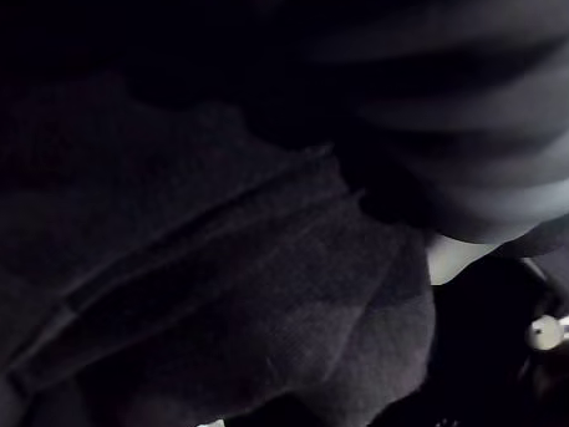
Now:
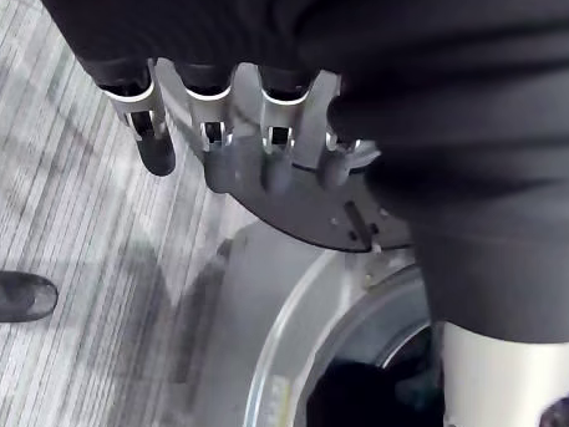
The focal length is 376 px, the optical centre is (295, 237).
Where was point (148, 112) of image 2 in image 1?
moved
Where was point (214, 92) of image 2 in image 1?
moved
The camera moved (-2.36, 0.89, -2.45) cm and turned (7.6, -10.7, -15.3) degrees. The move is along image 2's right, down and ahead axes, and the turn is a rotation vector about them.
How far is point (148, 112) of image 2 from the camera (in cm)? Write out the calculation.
Match in image 1: it moved, so can't triangulate
Depth by eye ~ 14.3 cm
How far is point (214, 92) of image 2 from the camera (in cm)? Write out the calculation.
Match in image 1: it moved, so can't triangulate
Depth by eye ~ 14.2 cm
